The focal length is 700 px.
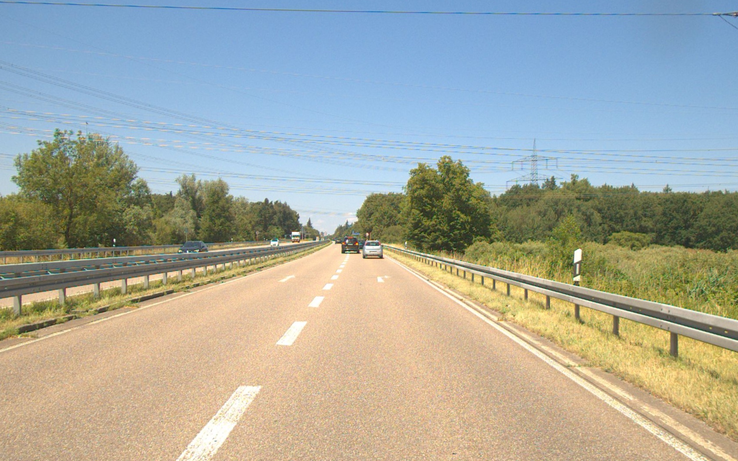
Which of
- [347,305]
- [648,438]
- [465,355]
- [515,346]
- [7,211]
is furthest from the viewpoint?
[7,211]

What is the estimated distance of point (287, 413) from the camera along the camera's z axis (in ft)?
20.6

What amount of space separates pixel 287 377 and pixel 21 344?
4.75 meters

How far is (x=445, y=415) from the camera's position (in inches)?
243

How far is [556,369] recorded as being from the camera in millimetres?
8371

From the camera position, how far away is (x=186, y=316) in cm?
1411

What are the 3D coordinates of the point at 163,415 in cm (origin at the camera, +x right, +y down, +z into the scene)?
(-181, 155, 623)

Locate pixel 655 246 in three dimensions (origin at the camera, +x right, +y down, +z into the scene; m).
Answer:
(31.45, 1.64, 76.69)

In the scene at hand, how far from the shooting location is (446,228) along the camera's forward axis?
76728 mm

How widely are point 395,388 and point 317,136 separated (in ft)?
155

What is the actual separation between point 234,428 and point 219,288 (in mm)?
17203

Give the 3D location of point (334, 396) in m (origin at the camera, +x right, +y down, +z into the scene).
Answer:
(-0.34, 1.58, 7.02)

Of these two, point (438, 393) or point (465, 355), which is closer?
point (438, 393)

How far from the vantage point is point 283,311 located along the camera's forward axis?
1523cm

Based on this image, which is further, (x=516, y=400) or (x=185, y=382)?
(x=185, y=382)

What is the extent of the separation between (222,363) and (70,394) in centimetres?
205

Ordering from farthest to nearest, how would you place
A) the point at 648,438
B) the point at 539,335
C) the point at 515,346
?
the point at 539,335
the point at 515,346
the point at 648,438

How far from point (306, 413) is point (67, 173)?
7097 cm

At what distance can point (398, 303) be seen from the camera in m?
17.0

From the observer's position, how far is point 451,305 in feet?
55.0

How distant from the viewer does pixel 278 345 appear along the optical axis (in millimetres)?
10268

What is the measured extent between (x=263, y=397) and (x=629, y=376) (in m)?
4.04

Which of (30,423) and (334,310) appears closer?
(30,423)
